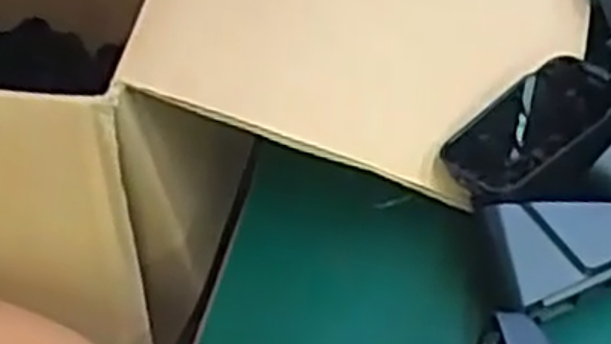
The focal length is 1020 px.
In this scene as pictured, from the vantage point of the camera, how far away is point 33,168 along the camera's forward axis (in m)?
0.390

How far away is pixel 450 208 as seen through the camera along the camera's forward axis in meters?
0.395

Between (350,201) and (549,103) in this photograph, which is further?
(350,201)

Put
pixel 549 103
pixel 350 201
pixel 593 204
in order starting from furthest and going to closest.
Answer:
pixel 350 201
pixel 549 103
pixel 593 204

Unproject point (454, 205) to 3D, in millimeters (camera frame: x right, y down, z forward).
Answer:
(58, 13, 392)

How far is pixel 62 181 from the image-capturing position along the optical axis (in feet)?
1.286

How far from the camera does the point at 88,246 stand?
40.6 centimetres

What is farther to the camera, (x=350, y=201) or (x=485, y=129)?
(x=350, y=201)

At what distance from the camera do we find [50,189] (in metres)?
0.394

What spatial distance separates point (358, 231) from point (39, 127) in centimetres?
13.6

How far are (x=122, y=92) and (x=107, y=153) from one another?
0.024m

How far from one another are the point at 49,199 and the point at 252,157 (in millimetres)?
104

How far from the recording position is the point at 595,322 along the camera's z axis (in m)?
0.390

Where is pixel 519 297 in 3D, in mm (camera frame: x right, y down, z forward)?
(76, 44, 353)

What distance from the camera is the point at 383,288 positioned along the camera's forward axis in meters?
0.424

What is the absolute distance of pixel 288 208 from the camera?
0.466 meters

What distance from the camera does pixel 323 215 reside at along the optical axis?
1.484ft

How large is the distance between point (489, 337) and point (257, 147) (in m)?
0.156

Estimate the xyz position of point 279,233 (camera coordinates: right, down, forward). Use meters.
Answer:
(-0.011, 0.028, 0.471)

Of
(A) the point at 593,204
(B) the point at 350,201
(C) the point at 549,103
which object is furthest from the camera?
(B) the point at 350,201

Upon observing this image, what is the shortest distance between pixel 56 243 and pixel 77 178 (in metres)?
0.033

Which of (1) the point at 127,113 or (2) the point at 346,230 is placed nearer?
(1) the point at 127,113

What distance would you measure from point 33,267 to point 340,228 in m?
0.126
